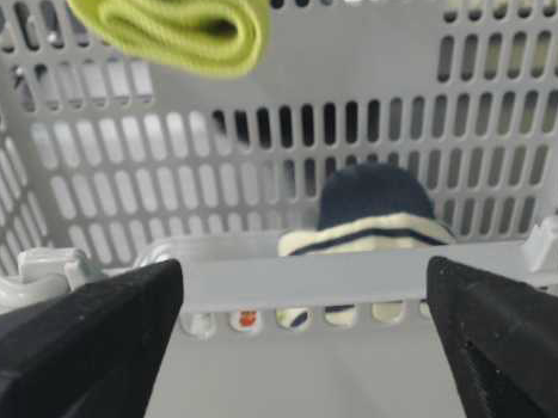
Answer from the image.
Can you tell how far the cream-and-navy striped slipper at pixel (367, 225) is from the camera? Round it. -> 0.37 metres from the camera.
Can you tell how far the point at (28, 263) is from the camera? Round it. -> 0.21 metres from the camera.
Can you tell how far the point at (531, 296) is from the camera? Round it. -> 0.12 metres from the camera.
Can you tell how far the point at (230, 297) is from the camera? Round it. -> 0.21 metres from the camera.
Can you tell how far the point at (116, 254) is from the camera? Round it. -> 0.53 metres from the camera.
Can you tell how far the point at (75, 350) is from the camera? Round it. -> 0.10 metres from the camera.
